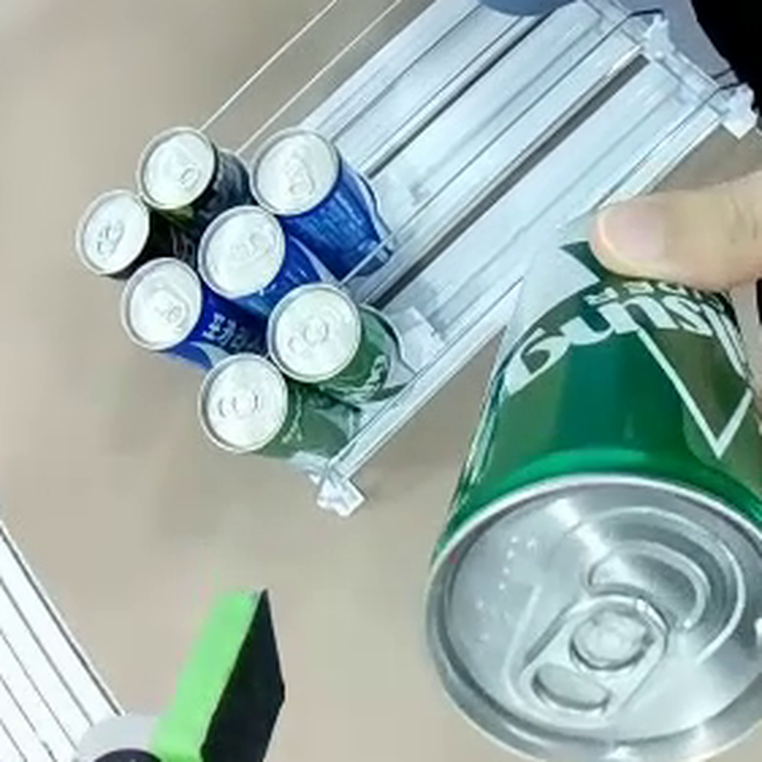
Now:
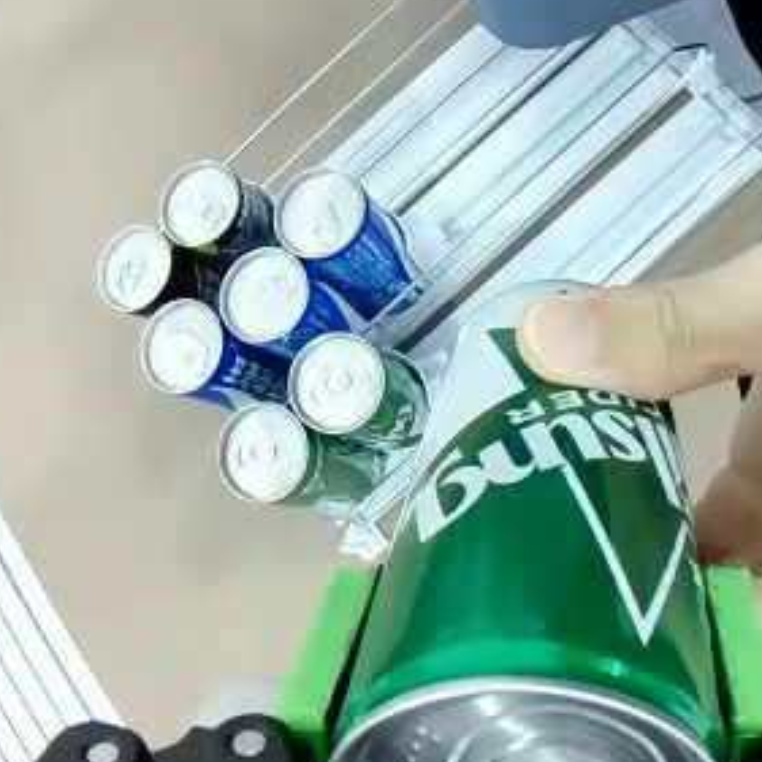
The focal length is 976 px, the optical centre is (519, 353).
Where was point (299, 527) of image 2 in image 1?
[276, 480]
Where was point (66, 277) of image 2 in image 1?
[40, 253]
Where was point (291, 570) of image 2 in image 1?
[268, 529]
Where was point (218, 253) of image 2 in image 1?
[194, 216]
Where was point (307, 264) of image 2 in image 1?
[283, 221]
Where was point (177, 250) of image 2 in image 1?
[154, 214]
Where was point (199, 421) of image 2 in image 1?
[175, 381]
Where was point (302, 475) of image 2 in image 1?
[281, 426]
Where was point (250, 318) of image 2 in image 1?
[228, 274]
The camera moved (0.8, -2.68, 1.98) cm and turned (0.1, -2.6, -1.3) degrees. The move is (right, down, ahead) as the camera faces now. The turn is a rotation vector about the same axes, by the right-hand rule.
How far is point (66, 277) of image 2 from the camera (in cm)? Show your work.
In image 1: (40, 253)
Lens distortion: too large to triangulate
Estimated depth ≈ 69.4 cm
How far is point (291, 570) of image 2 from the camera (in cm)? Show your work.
In image 1: (268, 529)
Lens distortion: too large to triangulate
Estimated depth ≈ 61.8 cm
